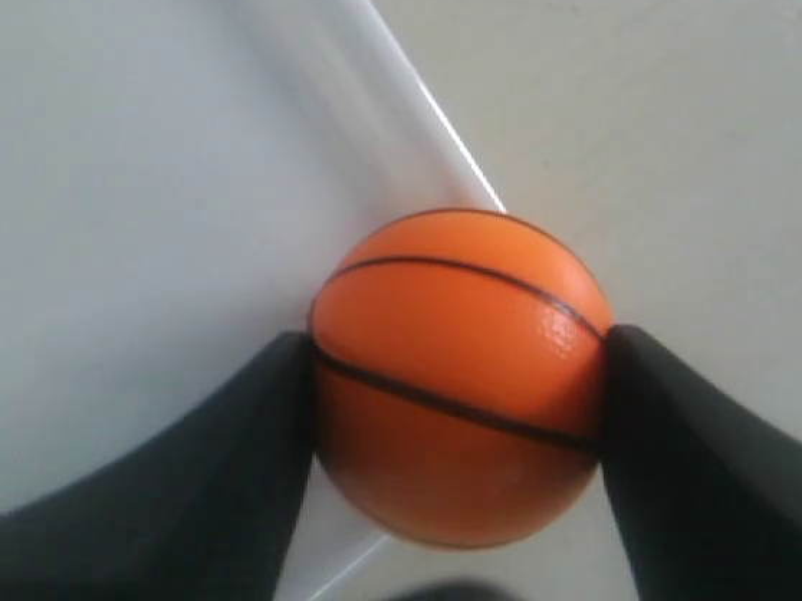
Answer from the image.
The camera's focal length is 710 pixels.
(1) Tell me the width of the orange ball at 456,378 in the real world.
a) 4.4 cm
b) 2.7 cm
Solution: a
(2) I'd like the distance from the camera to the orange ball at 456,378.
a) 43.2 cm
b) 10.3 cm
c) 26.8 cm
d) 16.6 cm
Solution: b
